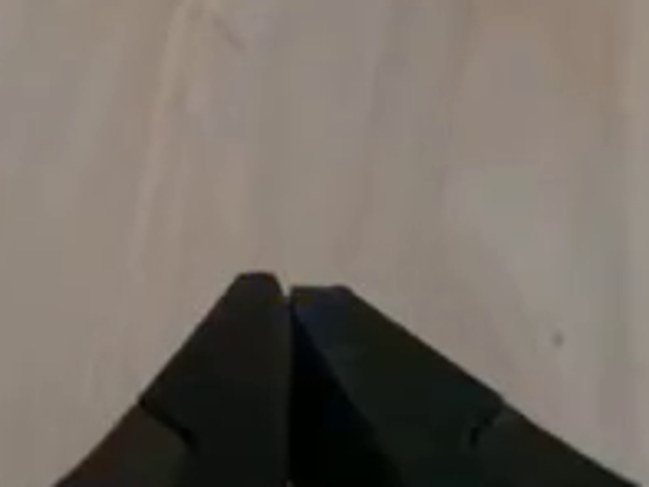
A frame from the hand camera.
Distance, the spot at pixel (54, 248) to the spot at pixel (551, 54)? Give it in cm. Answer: about 8.0 cm
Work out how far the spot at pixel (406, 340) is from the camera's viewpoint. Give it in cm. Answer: about 9.1 cm
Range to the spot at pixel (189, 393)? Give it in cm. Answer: about 7.8 cm
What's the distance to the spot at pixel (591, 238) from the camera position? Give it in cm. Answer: about 15.5 cm
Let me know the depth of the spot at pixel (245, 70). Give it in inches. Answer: about 6.6 in
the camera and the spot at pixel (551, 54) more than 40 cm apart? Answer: no
